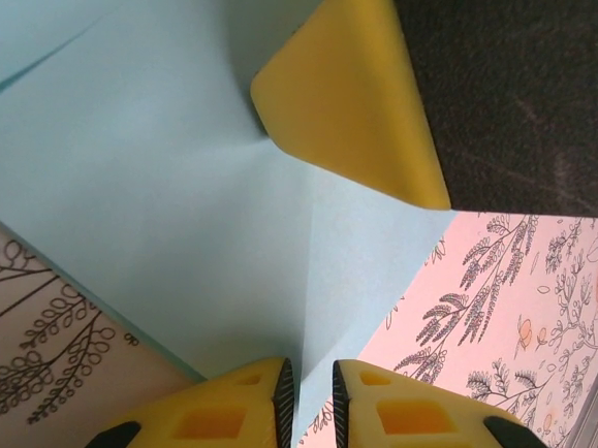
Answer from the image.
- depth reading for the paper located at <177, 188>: 3.0 inches
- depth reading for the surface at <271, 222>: 3.5 inches
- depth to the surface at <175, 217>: 3.0 inches
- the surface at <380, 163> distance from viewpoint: 2.4 inches
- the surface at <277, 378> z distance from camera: 3.1 inches
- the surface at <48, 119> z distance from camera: 2.4 inches
